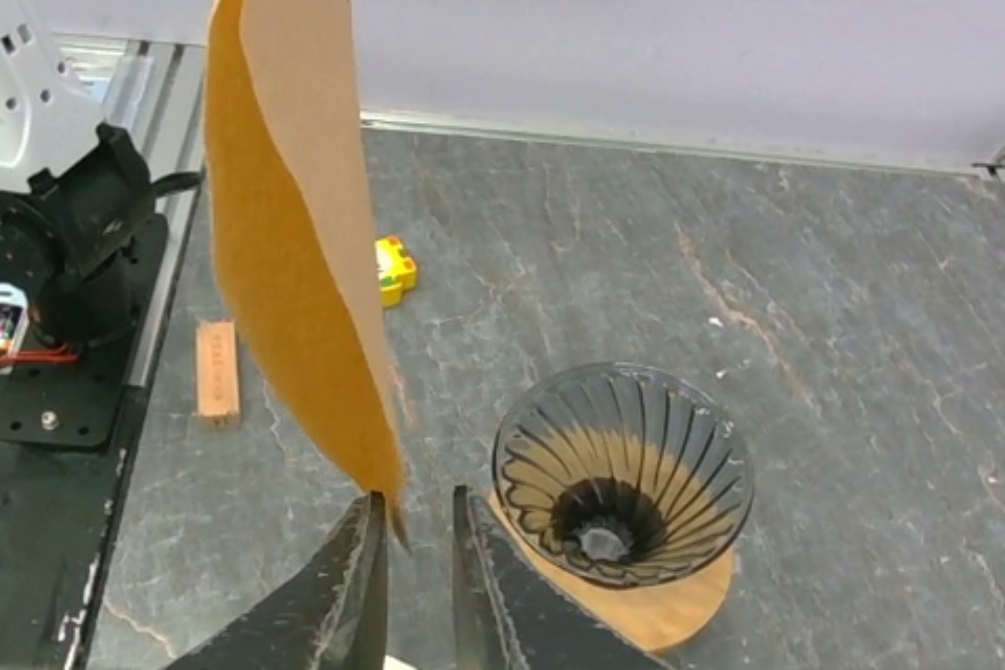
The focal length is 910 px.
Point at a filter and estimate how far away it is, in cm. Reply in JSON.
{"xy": [620, 449], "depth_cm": 43.1}
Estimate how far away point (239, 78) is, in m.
0.10
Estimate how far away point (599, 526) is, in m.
0.45
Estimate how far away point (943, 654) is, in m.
0.52
